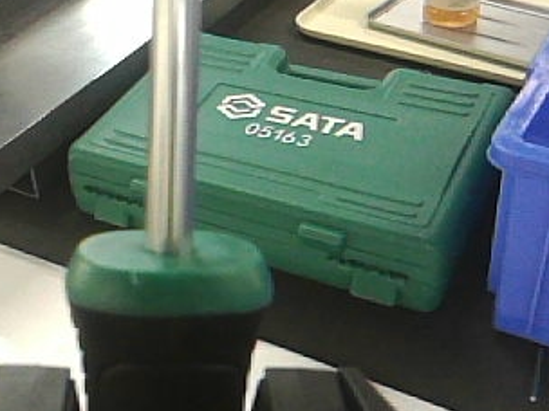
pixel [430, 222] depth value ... 68.4 cm.
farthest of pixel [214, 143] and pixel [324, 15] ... Pixel [324, 15].
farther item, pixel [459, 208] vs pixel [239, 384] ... Pixel [459, 208].
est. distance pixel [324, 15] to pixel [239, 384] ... 104.2 cm.
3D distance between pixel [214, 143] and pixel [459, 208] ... 21.2 cm.
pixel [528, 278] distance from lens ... 65.2 cm.
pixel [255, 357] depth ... 71.4 cm.
